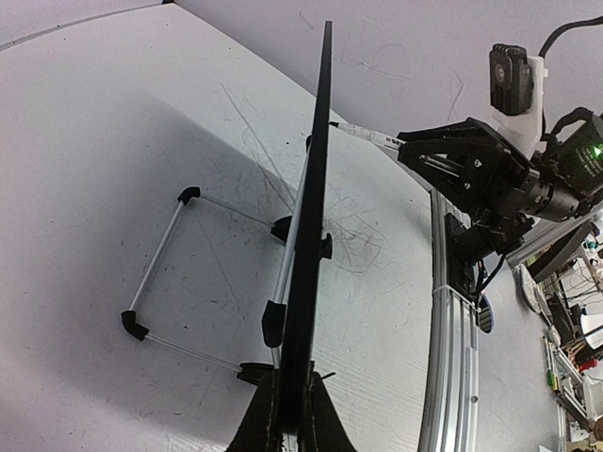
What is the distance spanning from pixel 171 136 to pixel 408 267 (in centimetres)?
37.1

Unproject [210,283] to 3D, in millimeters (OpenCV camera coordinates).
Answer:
(-73, 56, 274)

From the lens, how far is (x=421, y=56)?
0.526 m

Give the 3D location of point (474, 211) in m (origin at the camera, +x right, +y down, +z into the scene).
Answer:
(0.149, -0.007, 0.236)

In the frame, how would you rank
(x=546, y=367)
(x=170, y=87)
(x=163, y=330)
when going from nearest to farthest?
1. (x=163, y=330)
2. (x=170, y=87)
3. (x=546, y=367)

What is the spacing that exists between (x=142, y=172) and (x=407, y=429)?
394 mm

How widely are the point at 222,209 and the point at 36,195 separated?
18.7 cm

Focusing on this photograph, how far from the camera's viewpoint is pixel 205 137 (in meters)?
0.373

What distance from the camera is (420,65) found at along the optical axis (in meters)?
0.536

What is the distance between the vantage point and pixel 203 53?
0.484 metres

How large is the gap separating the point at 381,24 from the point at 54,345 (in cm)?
66.2

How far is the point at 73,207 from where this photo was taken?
0.767 feet

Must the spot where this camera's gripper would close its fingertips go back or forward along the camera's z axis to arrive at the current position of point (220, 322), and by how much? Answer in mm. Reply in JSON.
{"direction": "forward", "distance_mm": 164}

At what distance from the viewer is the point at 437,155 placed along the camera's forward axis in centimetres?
23.7

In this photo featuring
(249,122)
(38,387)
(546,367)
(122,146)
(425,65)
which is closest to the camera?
(38,387)

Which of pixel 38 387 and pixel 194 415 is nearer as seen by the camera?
pixel 38 387

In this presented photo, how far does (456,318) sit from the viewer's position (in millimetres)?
431

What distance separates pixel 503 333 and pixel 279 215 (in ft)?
1.682

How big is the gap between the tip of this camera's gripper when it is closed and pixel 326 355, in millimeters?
219

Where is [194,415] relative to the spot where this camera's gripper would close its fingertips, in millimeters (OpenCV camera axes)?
(-74, 94, 107)

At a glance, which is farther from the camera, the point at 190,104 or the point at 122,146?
the point at 190,104

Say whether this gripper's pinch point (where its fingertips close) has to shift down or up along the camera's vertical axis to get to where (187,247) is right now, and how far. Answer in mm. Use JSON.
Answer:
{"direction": "up", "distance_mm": 27}

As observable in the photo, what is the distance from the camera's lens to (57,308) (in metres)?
0.187

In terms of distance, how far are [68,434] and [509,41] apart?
2.594 feet

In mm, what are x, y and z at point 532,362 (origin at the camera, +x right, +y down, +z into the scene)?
(541, 321, 536)

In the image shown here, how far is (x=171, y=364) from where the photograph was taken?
215 mm

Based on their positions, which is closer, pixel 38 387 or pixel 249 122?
pixel 38 387
